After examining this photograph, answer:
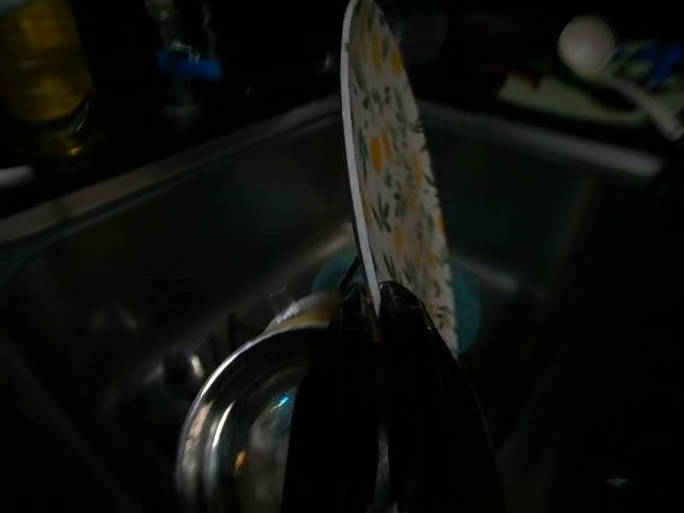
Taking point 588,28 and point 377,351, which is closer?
point 377,351

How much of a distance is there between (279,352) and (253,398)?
0.123 feet

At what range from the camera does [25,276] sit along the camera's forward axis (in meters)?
0.313

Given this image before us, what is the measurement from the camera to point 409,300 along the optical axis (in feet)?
0.312

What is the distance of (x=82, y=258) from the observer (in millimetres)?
345

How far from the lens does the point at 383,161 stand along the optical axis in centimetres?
15.8

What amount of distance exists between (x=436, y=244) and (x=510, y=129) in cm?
35.0

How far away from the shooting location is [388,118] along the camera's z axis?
0.172 m

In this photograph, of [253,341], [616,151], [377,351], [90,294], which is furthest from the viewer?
[616,151]

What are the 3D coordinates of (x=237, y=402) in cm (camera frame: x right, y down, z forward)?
(-7.7, 10.9, 30.7)

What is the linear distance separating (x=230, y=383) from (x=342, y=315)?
242 mm

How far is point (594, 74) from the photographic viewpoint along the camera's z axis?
1.821 ft

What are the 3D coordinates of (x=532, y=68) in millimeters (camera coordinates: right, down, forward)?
(269, -258, 617)

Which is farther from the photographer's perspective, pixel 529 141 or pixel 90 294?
pixel 529 141

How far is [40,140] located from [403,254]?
0.368 metres

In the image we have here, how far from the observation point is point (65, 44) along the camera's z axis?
36.5 cm

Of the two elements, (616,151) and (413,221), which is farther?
(616,151)

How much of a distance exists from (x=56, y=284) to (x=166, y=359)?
142mm

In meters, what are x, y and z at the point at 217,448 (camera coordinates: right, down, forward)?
(-0.085, 0.133, 0.286)

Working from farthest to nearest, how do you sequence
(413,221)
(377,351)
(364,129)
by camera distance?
(413,221) → (364,129) → (377,351)

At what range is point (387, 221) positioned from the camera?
154 mm

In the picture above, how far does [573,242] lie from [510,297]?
9.8cm

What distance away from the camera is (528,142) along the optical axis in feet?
1.640
